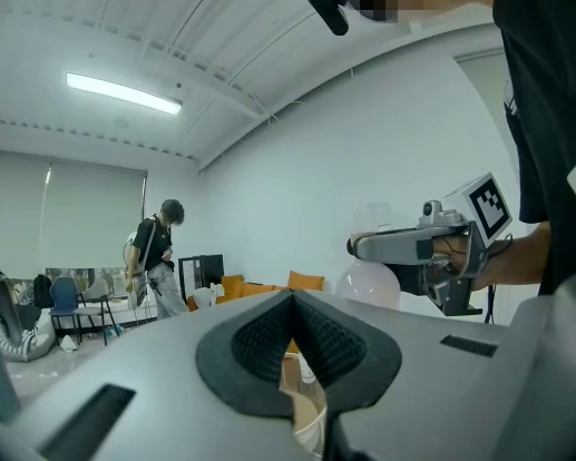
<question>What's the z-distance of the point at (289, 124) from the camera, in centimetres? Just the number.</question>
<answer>191.4</answer>
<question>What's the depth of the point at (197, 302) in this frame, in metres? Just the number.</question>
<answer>2.169</answer>
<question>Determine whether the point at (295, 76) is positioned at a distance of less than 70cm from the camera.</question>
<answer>no</answer>
